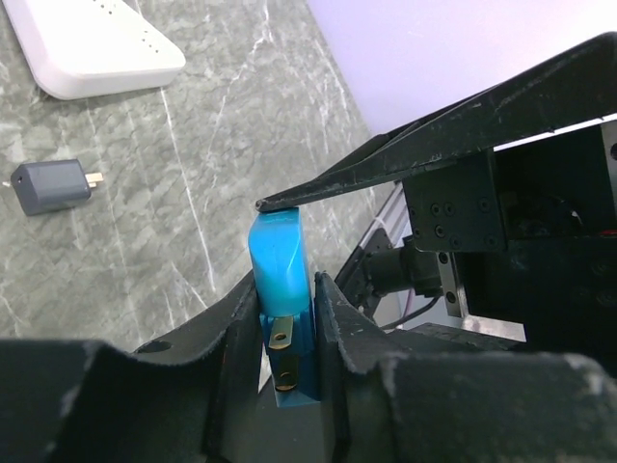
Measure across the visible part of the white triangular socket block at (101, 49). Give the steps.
Real size ≈ 12.9 cm
Edges: (23, 49), (179, 49)
Size in the image = 179 − 23 = 156 px
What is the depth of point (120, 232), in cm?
29.3
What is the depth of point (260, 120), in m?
0.470
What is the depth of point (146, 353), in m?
0.068
